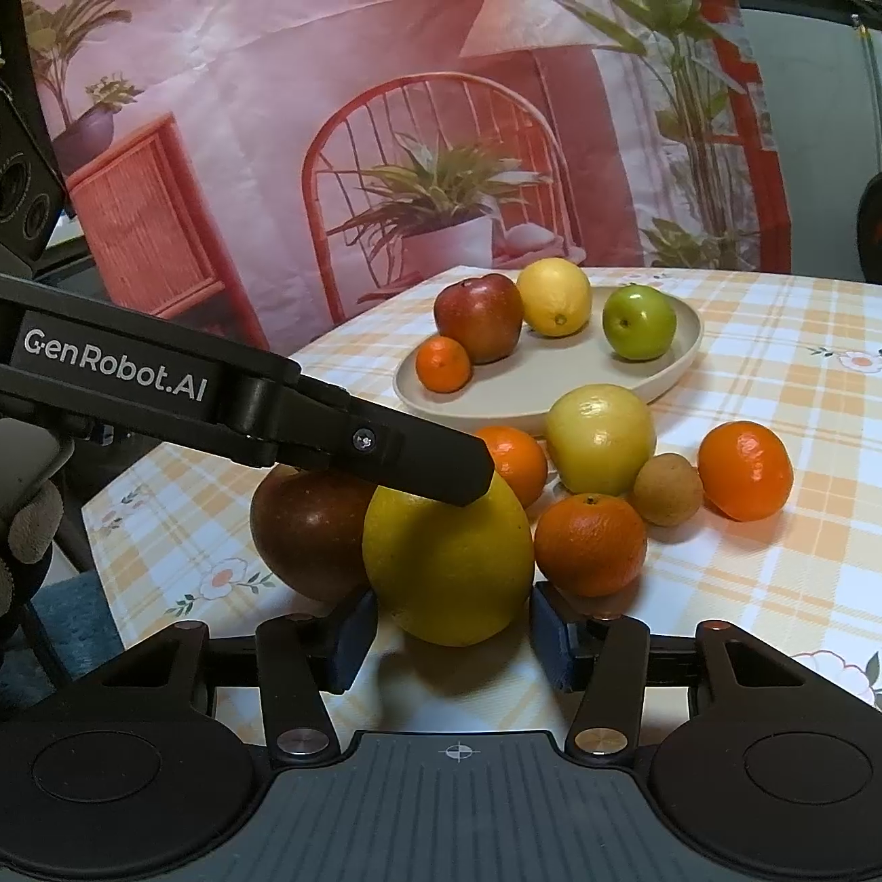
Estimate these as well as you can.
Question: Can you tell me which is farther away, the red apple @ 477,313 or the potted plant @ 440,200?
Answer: The potted plant

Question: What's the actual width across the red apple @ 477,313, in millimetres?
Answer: ~59 millimetres

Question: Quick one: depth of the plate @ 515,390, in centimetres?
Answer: ~30.4 centimetres

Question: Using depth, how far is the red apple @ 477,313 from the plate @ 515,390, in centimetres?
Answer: ~5.6 centimetres

